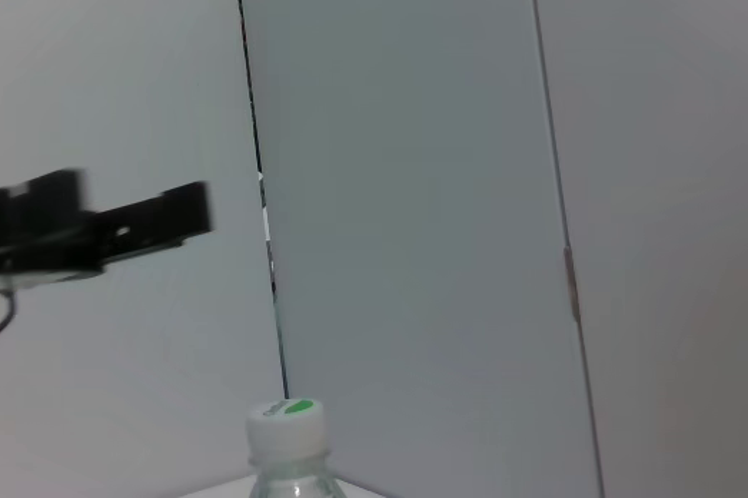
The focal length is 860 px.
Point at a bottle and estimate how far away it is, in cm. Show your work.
Position in the image: (285, 430)
Endpoints: (251, 452), (328, 447)
Apparent span = √((328 − 251)² + (452 − 447)²) = 77 px
Physical span ≈ 3.0 cm
Distance from the camera = focal length × physical span / apparent span = 860 × 3.0 / 77 = 33.5 cm
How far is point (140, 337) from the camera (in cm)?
82.7
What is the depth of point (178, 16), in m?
0.883
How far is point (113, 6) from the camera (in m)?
0.852
